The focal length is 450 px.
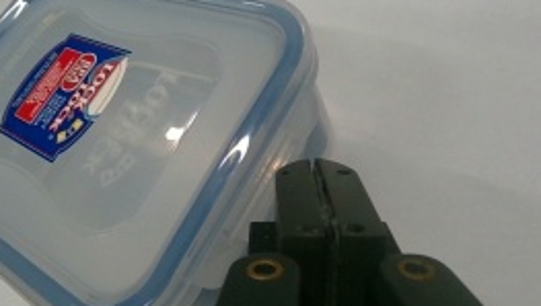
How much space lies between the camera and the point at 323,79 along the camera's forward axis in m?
0.17

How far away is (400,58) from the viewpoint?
6.24 inches

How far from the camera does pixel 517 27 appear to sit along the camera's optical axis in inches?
5.83

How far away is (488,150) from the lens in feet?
0.43

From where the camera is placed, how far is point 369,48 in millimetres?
165

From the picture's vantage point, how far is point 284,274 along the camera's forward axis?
0.225ft

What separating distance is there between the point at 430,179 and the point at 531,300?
42 mm

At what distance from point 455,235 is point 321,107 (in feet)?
0.20

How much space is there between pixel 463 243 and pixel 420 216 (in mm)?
14

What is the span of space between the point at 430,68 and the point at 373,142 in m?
0.03

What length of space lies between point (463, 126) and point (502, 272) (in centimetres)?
4.6

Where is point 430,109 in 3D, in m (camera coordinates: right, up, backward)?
(0.052, 0.014, -0.145)

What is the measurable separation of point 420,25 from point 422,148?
0.05 metres

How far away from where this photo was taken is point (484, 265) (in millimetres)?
118

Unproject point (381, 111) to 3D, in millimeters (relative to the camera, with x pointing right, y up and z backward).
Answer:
(37, 14, -151)

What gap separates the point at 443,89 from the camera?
14.7 centimetres

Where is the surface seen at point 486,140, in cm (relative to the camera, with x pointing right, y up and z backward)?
(6.5, 0.4, -13.4)

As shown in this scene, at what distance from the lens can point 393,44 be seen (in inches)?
6.39
